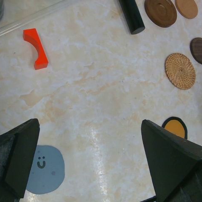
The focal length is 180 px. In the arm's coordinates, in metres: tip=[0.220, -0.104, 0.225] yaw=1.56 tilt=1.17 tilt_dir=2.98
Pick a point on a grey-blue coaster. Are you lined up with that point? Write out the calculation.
Grey-blue coaster: pixel (46, 168)
Spot straight below the gripper: (49, 140)
Error right in the image: about -0.002 m
Error up in the image: about -0.051 m
Image right, in the arm's axes = (cos(yaw), sin(yaw)) = (cos(1.56), sin(1.56)) = (0.011, 1.000)
Image up, in the arm's axes = (-sin(yaw), cos(yaw)) = (-1.000, 0.011)
Move = error right * image right + error up * image up = -0.002 * (0.011, 1.000) + (-0.051) * (-1.000, 0.011) = (0.051, -0.003) m
Target = tip + move = (0.220, -0.104) + (0.051, -0.003) = (0.271, -0.107) m
Distance to move = sqrt(0.051^2 + (-0.003)^2) = 0.051 m
Lined up (within 0.02 m)? 0.051 >= 0.02, so no
